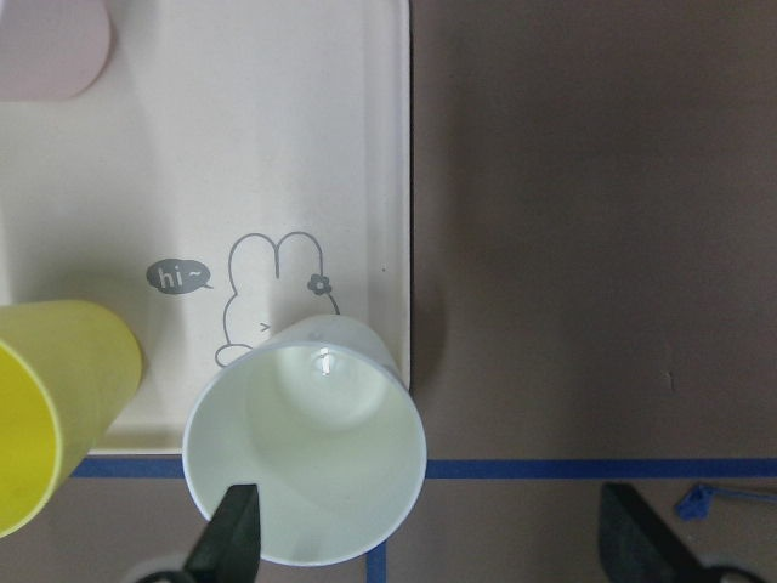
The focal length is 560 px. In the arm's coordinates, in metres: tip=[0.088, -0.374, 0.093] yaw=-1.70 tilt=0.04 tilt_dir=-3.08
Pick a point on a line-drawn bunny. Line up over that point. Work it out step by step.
Line-drawn bunny: at (279, 282)
Going straight down, the gripper lands at: (430, 466)
Offset right in the image ≈ -0.061 m
Offset up in the image ≈ 0.050 m
Image right, in the arm's axes = (cos(yaw), sin(yaw)) = (cos(-1.70), sin(-1.70)) = (-0.129, -0.992)
Image up, in the arm's axes = (-sin(yaw), cos(yaw)) = (0.992, -0.129)
Move = offset right × image right + offset up × image up = -0.061 × (-0.129, -0.992) + 0.050 × (0.992, -0.129) = (0.057, 0.054) m
New position = tip + move = (0.088, -0.374) + (0.057, 0.054) = (0.145, -0.320) m
Distance to move = √(0.057² + 0.054²) = 0.079 m
Lined up already (within 0.02 m)? 0.079 ≥ 0.02, so no
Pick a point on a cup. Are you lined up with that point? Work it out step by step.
Cup: at (311, 419)
Going straight down, the gripper lands at: (430, 466)
Offset right in the image ≈ -0.050 m
Offset up in the image ≈ -0.017 m, ignoring height (the point only appears above the landing spot because of the viewpoint)
Image right, in the arm's axes = (cos(yaw), sin(yaw)) = (cos(-1.70), sin(-1.70)) = (-0.129, -0.992)
Image up, in the arm's axes = (-sin(yaw), cos(yaw)) = (0.992, -0.129)
Move = offset right × image right + offset up × image up = -0.050 × (-0.129, -0.992) + (-0.017) × (0.992, -0.129) = (-0.010, 0.052) m
New position = tip + move = (0.088, -0.374) + (-0.010, 0.052) = (0.078, -0.322) m
Distance to move = √((-0.010)² + 0.052²) = 0.053 m
Lined up (within 0.02 m)? 0.053 ≥ 0.02, so no
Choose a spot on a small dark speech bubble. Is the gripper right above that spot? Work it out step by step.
Small dark speech bubble: at (174, 276)
Going straight down, the gripper lands at: (430, 466)
Offset right in the image ≈ -0.109 m
Offset up in the image ≈ 0.053 m
Image right, in the arm's axes = (cos(yaw), sin(yaw)) = (cos(-1.70), sin(-1.70)) = (-0.129, -0.992)
Image up, in the arm's axes = (-sin(yaw), cos(yaw)) = (0.992, -0.129)
Move = offset right × image right + offset up × image up = -0.109 × (-0.129, -0.992) + 0.053 × (0.992, -0.129) = (0.067, 0.101) m
New position = tip + move = (0.088, -0.374) + (0.067, 0.101) = (0.155, -0.273) m
Distance to move = √(0.067² + 0.101²) = 0.121 m
Lined up (within 0.02 m)? 0.121 ≥ 0.02, so no
